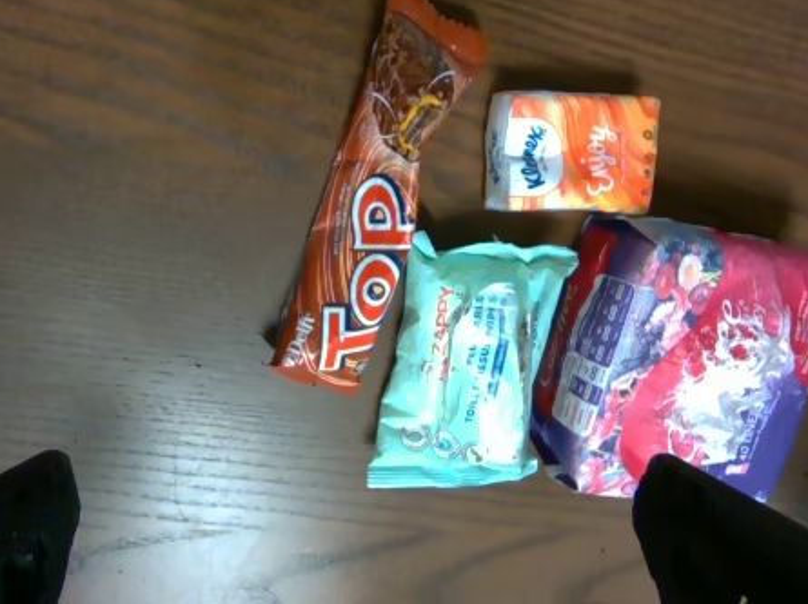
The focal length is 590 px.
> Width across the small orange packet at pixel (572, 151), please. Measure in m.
Probably around 0.050 metres.
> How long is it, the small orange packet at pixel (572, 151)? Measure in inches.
It's 3.0 inches long.
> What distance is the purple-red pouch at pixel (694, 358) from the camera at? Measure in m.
Maybe 0.255 metres.
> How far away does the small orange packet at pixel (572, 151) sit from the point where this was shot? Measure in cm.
25.1 centimetres or so.
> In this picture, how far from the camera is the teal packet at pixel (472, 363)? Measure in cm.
Its depth is about 26.2 centimetres.
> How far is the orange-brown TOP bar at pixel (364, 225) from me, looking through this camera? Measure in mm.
The camera is 253 millimetres from the orange-brown TOP bar at pixel (364, 225).
